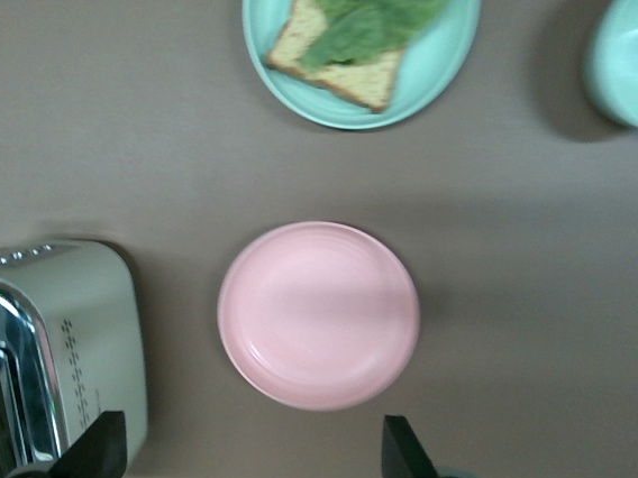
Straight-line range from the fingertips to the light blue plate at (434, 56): 14.6 in.
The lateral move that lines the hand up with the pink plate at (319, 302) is 1.9 in right.
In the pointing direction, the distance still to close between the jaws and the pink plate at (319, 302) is 11.5 in.
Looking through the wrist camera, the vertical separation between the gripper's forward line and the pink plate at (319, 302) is 0.3 in up.
